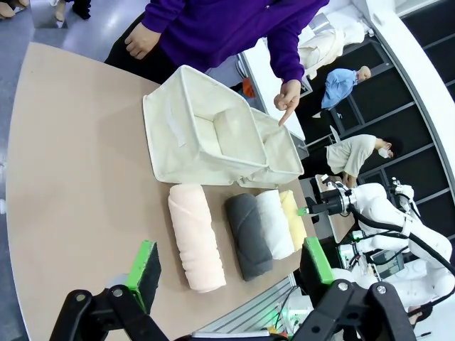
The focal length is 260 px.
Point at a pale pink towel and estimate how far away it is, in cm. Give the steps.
Position in the image: (188, 207)
Endpoints: (183, 184), (208, 291)
Apparent span = sqrt((208 - 183)^2 + (291 - 184)^2) = 110 px
Actual span ≈ 21.6 cm
Depth = focal length * actual span / apparent span = 260 * 21.6 / 110 = 51.1 cm
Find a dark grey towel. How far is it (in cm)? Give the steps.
Position in the image: (253, 252)
Endpoints: (237, 195), (259, 275)
Apparent span = sqrt((259 - 237)^2 + (275 - 195)^2) = 83 px
Actual span ≈ 20.9 cm
Depth = focal length * actual span / apparent span = 260 * 20.9 / 83 = 65.5 cm
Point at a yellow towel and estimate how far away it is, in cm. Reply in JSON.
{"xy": [293, 209], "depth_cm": 90.6}
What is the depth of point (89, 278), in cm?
33.2
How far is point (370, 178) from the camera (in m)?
4.06
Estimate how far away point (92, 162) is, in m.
0.42
